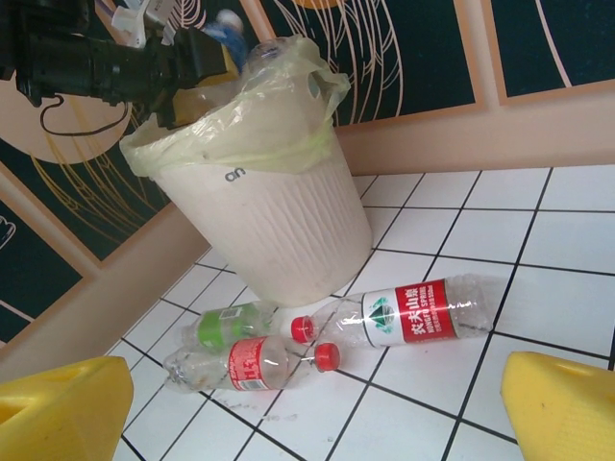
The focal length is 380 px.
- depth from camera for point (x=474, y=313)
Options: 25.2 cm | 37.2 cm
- 37.2 cm
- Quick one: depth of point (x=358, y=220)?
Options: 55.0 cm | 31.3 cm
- 55.0 cm
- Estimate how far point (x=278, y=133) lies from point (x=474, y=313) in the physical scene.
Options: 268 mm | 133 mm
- 268 mm
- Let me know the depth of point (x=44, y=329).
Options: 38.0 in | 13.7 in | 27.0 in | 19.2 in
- 27.0 in
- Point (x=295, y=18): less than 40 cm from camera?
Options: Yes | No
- No
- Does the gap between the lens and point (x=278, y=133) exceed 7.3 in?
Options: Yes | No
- Yes
